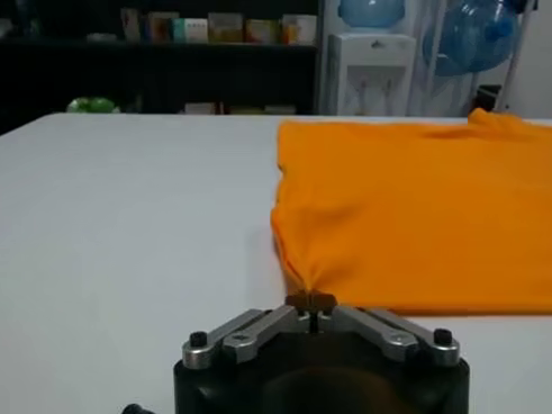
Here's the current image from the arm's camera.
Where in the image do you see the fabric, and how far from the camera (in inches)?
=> <457, 214>, 13 in
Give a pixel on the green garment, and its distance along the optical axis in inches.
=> not visible
